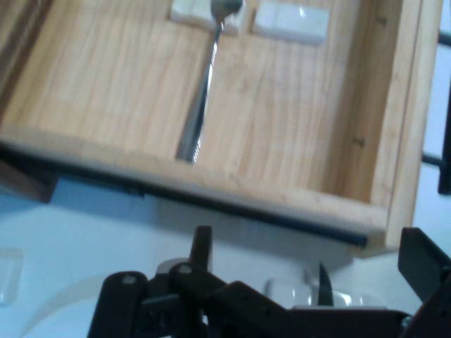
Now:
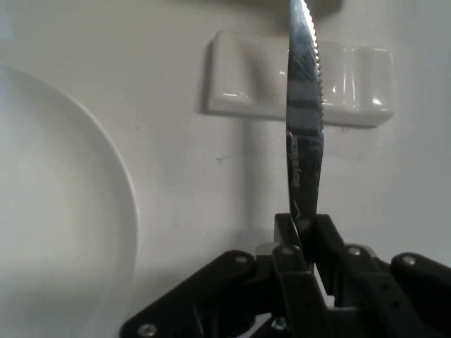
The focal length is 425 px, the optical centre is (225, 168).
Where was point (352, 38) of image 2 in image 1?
[360, 286]
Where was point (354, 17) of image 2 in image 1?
[361, 271]
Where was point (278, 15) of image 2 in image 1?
[311, 267]
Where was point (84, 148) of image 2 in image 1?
out of view
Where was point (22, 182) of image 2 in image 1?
out of view
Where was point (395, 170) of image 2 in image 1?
out of view
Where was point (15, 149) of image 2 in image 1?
out of view
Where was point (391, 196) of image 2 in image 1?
out of view
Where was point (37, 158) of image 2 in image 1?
out of view
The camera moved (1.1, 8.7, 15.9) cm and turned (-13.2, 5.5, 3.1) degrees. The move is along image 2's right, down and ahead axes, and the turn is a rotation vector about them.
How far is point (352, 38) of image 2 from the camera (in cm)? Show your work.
Match in image 1: (360, 286)
Lens distortion: small
Corrected for the turn = (360, 286) rotated by (13.2, -5.5, -3.1) degrees = (316, 178)
Shift in y = 178 - 38 = 140 px
Pixels from centre = 178 - 168 = 10 px
Depth = (focal length * move down - pixels from centre * move ahead) / shift = (425 * 8.7 - 10 * 15.9) / 140 = (3697.5 - 159) / 140 = 3538.5 / 140 = 25.3 cm
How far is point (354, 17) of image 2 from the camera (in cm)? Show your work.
Match in image 1: (361, 271)
Lens distortion: small
Corrected for the turn = (361, 271) rotated by (13.2, -5.5, -3.1) degrees = (317, 164)
Shift in y = 164 - 17 = 147 px
Pixels from centre = 164 - 168 = -4 px
Depth = (focal length * move down - pixels from centre * move ahead) / shift = (425 * 8.7 - (-4) * 15.9) / 147 = (3697.5 - (-63.6)) / 147 = 3761.1 / 147 = 25.6 cm
